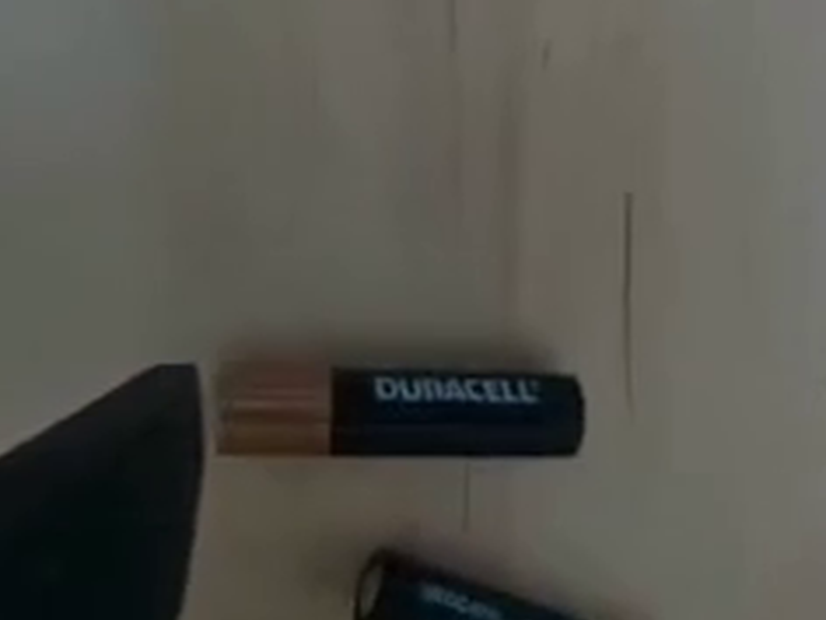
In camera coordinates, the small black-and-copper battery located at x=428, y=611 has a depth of five inches.
